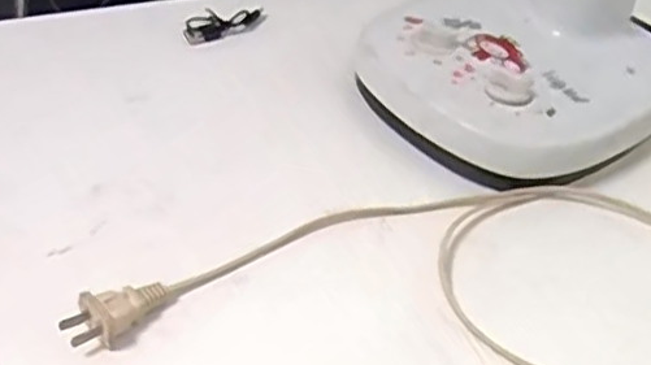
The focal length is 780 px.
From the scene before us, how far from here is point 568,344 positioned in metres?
0.425

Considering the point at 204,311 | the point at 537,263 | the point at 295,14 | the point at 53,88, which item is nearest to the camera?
the point at 204,311

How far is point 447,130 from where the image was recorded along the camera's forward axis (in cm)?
50.7

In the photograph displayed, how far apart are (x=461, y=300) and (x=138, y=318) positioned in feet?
0.585

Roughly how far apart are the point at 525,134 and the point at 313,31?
18.2cm

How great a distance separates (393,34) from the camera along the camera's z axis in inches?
21.94

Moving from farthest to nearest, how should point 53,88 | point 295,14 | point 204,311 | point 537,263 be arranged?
point 295,14, point 53,88, point 537,263, point 204,311

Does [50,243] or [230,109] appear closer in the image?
[50,243]

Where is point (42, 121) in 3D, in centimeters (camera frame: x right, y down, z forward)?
(-18.8, -4.1, 50.6)

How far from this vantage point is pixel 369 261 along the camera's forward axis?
449 mm

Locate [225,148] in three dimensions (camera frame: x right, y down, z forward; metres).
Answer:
(-0.066, -0.022, 0.508)

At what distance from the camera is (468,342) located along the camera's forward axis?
416 millimetres

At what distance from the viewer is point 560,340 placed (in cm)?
42.6

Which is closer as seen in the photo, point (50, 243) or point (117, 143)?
point (50, 243)

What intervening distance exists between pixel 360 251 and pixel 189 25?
0.799ft

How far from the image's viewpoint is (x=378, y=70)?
0.545 metres

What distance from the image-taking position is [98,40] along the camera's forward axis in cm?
56.3

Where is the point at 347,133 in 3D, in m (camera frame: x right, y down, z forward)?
(0.015, -0.033, 0.535)

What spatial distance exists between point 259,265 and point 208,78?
0.603 feet

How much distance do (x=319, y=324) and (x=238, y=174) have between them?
0.129 meters

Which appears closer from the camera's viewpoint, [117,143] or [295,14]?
[117,143]

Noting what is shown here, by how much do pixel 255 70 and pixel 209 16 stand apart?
0.226ft

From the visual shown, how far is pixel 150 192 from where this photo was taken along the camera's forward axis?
1.544 ft
